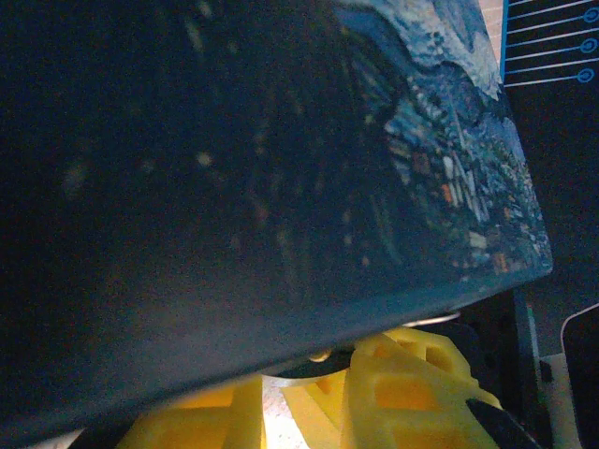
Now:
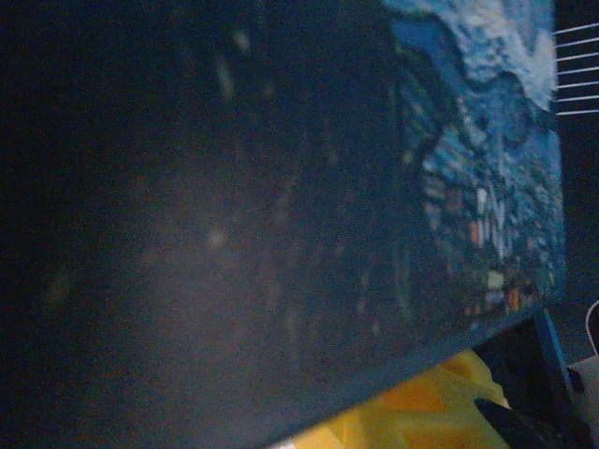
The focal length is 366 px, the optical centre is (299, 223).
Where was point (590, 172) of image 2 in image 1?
[560, 140]
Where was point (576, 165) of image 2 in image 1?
[547, 133]
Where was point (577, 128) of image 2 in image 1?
[548, 97]
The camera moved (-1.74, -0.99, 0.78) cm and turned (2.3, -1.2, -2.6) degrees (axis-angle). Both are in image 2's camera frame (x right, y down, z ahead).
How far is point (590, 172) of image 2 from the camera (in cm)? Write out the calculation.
In image 1: (560, 140)
Lens distortion: small
Corrected for the turn = (560, 140) rotated by (-2.3, 1.2, 2.6) degrees = (573, 166)
Shift in x = 573 − 590 = -17 px
Pixels from centre = 573 − 299 = 274 px
Depth = (focal length × move right − pixels from centre × move ahead) / shift = (366 × (-1.74) − 274 × 0.78) / (-17) = (-636.84 − 213.72) / (-17) = -850.56 / (-17) = 50.0 cm
